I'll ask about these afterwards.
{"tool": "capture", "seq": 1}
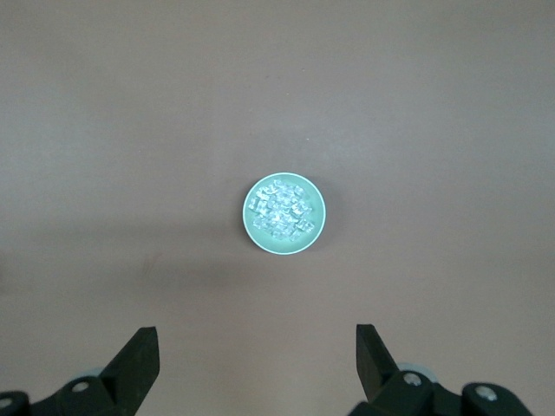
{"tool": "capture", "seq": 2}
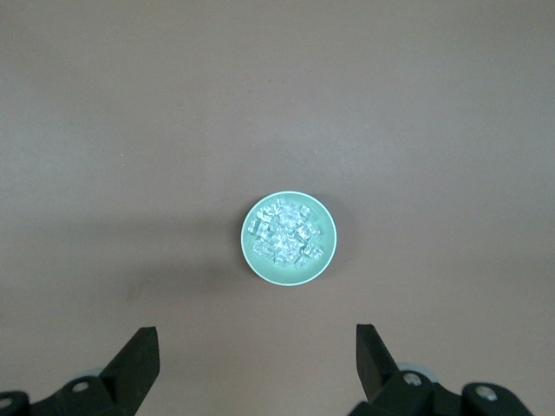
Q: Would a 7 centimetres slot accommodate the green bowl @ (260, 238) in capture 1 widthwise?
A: No
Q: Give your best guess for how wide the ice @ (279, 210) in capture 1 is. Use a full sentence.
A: The estimated width of the ice @ (279, 210) in capture 1 is 10 centimetres.
